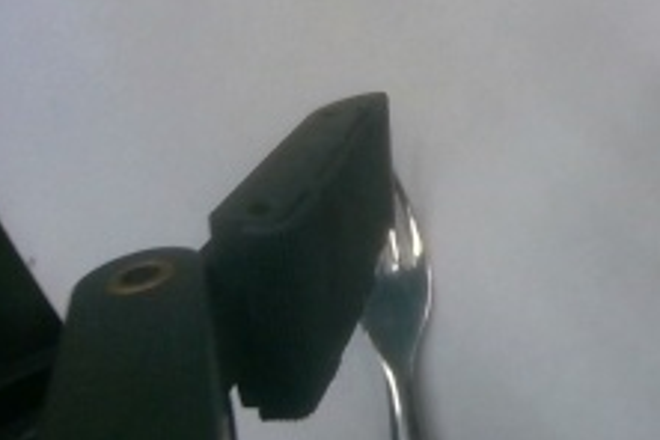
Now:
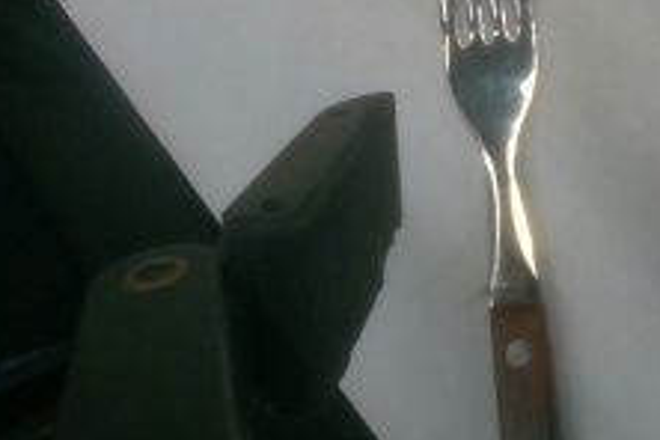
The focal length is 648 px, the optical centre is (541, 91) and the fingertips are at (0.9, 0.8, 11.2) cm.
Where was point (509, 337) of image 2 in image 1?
out of view
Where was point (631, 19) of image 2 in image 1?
[508, 241]
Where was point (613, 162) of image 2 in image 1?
[500, 369]
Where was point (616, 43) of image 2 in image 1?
[497, 263]
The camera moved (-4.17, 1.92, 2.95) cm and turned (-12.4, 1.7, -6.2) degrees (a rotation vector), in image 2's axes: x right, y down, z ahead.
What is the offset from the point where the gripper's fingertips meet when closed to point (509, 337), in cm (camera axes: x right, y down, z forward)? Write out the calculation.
In image 1: out of view, so can't triangulate
Estimated depth ~ 15.3 cm
Right of the camera = (x - centre x) * depth / focal length = (509 - 541) * 15.3 / 648 = -0.8 cm
Down from the camera = (y - centre y) * depth / focal length = (337 - 91) * 15.3 / 648 = 5.8 cm
From the fingertips = (right, down, depth) - fingertips = (-0.8, 5.8, 15.3) - (0.9, 0.8, 11.2) = (-1.7, 5.0, 4.1) cm
If I closed now, would that point be between the fingertips? no
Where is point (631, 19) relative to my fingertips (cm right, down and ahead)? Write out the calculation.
In image 1: (508, 241)
Lens distortion: small
With the camera's turn undone = (508, 241) rotated by (12.4, -1.7, 6.2) degrees = (482, 93)
Shift in x = 482 - 631 = -149 px
Pixels from centre = 482 - 541 = -59 px
Depth = (focal length * move right - pixels from centre * move ahead) / shift = (648 * (-4.17) - (-59) * 2.95) / (-149) = (-2702.16 - (-174.05)) / (-149) = -2528.11 / (-149) = 17.0 cm
Right of the camera = (x - centre x) * depth / focal length = (631 - 541) * 17.0 / 648 = 2.4 cm
Down from the camera = (y - centre y) * depth / focal length = (19 - 91) * 17.0 / 648 = -1.9 cm
From the fingertips = (right, down, depth) - fingertips = (2.4, -1.9, 17.0) - (0.9, 0.8, 11.2) = (1.5, -2.7, 5.8) cm
If I closed now, would that point be between the fingertips? no
